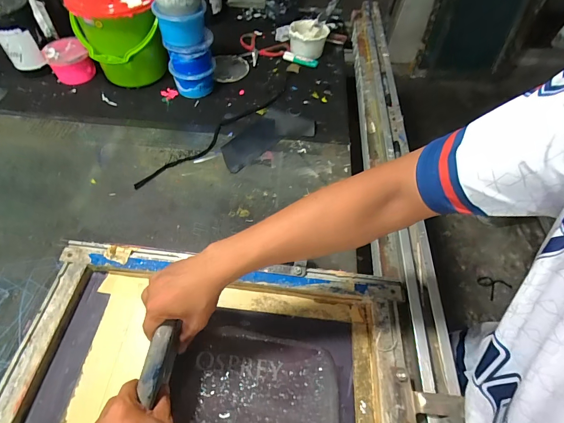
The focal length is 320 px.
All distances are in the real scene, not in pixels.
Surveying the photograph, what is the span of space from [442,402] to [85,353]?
1.624 ft

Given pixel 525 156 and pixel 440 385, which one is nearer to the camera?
pixel 525 156

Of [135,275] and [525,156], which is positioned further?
[135,275]

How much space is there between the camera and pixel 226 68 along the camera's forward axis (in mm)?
895

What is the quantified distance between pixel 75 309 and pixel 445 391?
1.827 ft

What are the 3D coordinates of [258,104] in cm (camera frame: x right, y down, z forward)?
(-6.4, -27.8, 82.1)

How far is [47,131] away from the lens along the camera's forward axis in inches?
27.05

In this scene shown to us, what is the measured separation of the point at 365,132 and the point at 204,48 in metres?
0.434

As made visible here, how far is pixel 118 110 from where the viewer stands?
0.750m

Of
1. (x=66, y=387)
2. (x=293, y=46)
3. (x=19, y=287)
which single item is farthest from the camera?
(x=293, y=46)

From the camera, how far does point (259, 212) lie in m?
0.617

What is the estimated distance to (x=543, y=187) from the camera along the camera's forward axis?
0.260 m

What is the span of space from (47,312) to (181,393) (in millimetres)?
238

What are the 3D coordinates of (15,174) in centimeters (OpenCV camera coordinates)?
(-54.3, -7.5, 60.8)

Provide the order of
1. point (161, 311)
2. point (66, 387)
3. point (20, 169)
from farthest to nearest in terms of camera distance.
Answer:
point (20, 169) → point (66, 387) → point (161, 311)

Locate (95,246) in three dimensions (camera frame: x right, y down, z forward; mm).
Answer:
(-322, 60, 524)

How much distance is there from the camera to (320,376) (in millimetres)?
460

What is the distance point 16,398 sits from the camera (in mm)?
391

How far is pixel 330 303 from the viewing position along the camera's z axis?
0.525 meters

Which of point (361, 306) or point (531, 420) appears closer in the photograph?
point (531, 420)

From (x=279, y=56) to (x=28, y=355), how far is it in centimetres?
93.3

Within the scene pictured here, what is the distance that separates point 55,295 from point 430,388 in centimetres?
56.3

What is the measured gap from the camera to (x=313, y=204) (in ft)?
1.174
